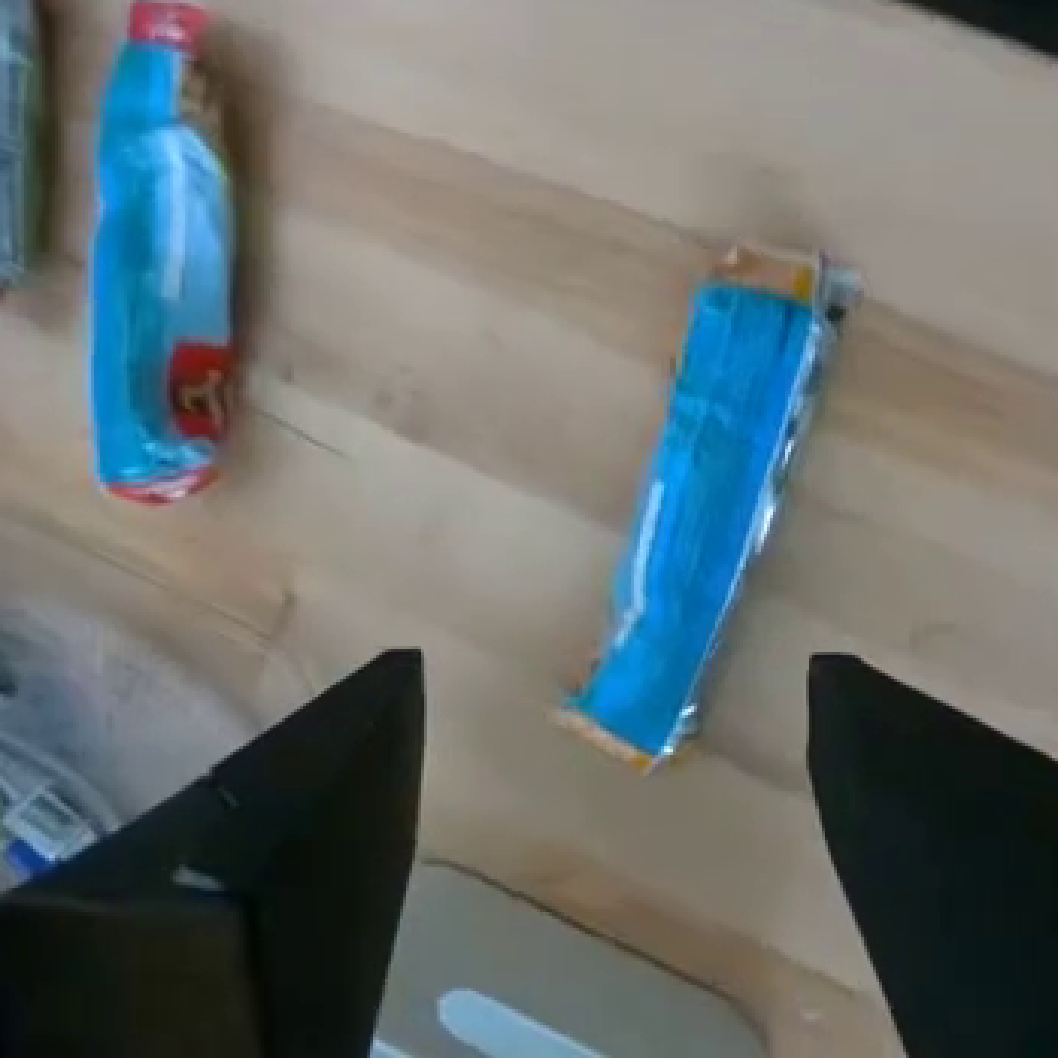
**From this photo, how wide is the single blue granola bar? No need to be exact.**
about 32 mm

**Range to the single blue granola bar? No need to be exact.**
about 233 mm

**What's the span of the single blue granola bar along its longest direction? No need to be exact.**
about 132 mm

